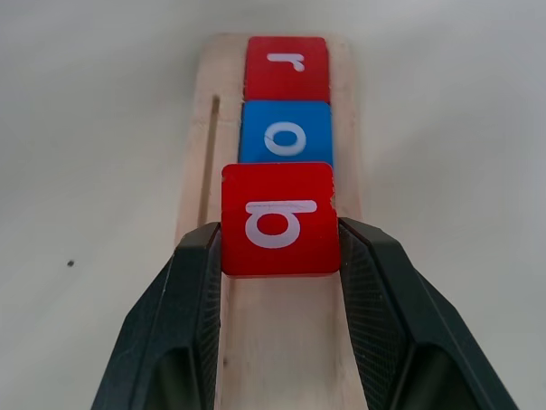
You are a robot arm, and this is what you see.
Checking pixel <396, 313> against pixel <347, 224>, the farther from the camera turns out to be pixel <347, 224>.
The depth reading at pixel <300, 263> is 92 millimetres.
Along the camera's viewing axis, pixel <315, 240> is 95 millimetres out.
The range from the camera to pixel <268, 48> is 138 millimetres.
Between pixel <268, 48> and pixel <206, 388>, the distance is 120 millimetres.
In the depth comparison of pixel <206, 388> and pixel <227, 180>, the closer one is pixel <206, 388>.
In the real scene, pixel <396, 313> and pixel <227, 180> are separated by 59 millimetres, point to point.
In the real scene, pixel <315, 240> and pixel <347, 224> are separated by 9 millimetres, point to point.
